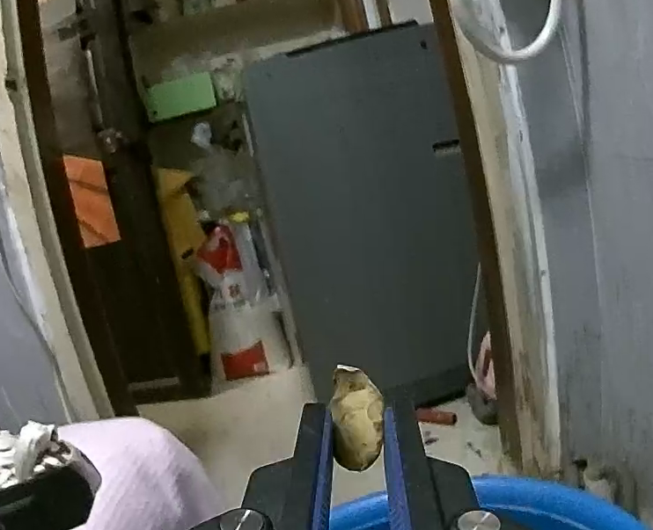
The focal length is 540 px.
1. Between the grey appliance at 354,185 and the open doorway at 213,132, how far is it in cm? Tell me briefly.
75.3 cm or so.
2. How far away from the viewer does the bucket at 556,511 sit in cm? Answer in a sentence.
It's roughly 28.2 cm from the lens.
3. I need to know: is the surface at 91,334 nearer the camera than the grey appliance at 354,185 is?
Yes.
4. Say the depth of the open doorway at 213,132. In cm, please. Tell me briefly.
Roughly 166.8 cm from the viewpoint.
